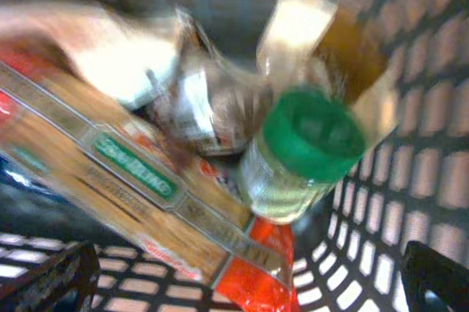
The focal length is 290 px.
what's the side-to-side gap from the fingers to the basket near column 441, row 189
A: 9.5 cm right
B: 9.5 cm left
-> A
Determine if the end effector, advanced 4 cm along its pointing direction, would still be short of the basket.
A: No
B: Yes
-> B
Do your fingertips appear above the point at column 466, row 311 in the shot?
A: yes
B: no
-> A
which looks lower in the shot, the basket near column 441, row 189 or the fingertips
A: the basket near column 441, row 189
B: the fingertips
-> B
